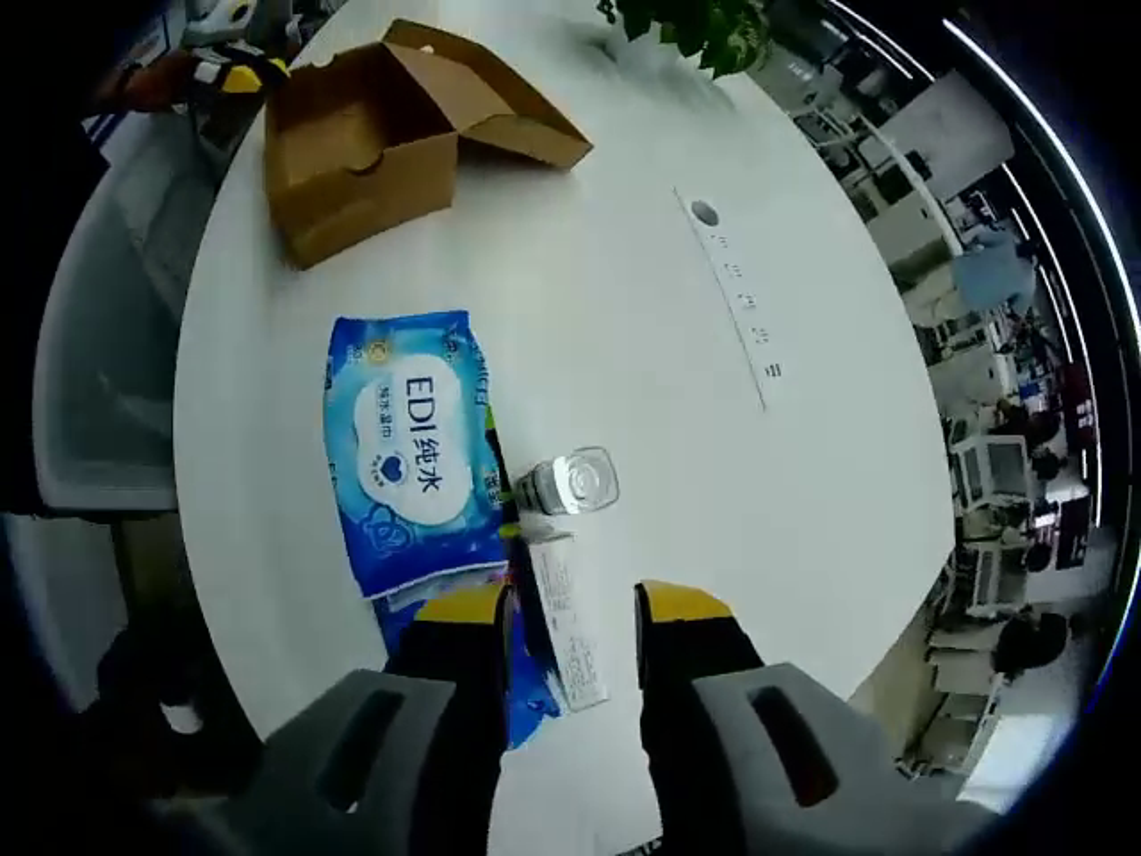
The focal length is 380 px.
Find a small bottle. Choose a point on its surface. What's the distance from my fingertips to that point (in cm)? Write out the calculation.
Where the fingertips would meet: at (603, 575), depth ~ 12.8 cm
Small bottle: at (576, 482), depth ~ 16.2 cm
Ahead = object depth - fingertip depth = 16.2 - 12.8 = 3.4 cm
Right of the fingertips ~ -0.9 cm
Down from the fingertips ~ -2.9 cm
Straight-line distance = sqrt(ahead**2 + right**2 + down**2) = sqrt(3.4**2 + (-0.9)**2 + (-2.9)**2) = 4.6 cm
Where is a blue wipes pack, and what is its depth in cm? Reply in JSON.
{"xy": [414, 471], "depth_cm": 22.1}
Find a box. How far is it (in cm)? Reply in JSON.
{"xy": [366, 129], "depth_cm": 29.4}
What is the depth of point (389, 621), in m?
0.194
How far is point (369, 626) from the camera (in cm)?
21.8
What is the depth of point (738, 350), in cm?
36.5
